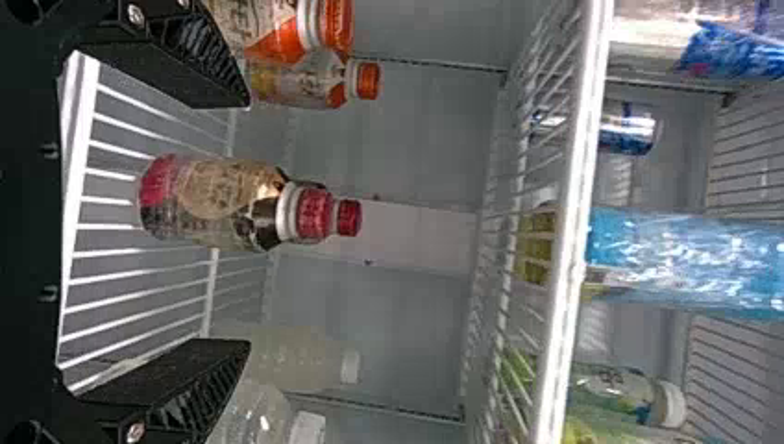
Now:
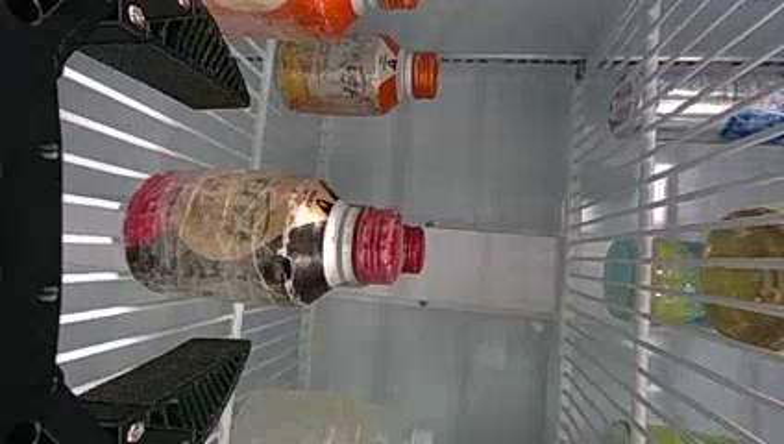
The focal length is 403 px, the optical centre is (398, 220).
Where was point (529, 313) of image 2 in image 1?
[450, 273]
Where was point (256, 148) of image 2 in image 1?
[231, 134]
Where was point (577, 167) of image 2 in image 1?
[495, 158]
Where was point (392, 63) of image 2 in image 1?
[341, 72]
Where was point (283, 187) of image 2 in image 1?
[250, 172]
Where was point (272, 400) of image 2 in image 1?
[240, 328]
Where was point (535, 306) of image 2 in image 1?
[455, 267]
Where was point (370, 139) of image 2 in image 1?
[330, 123]
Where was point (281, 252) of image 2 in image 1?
[248, 215]
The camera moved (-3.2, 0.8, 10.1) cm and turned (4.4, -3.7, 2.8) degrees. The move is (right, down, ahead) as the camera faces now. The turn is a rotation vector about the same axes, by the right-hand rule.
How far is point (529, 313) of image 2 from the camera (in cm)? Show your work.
Same point in image 1: (450, 273)
Lens distortion: small
With the camera's turn undone = (450, 273) rotated by (-4.4, 3.7, -2.8) degrees = (481, 302)
Disparity in x = 481 − 529 = -48 px
Pixels from centre = 481 − 398 = 83 px
Depth = (focal length × move right − pixels from centre × move ahead) / disparity = (403 × (-3.2) − 83 × 10.1) / (-48) = (-1289.6 − 838.3) / (-48) = -2127.9 / (-48) = 44.3 cm
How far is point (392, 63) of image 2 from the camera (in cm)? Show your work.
Same point in image 1: (341, 72)
Lens distortion: small
With the camera's turn undone = (341, 72) rotated by (-4.4, 3.7, -2.8) degrees = (362, 109)
Disparity in y = 109 − 63 = 46 px
Pixels from centre = 109 − 220 = -111 px
Depth = (focal length × move down − pixels from centre × move ahead) / disparity = (403 × 0.8 − (-111) × 10.1) / 46 = (322.4 − (-1121.1)) / 46 = 1443.5 / 46 = 31.4 cm
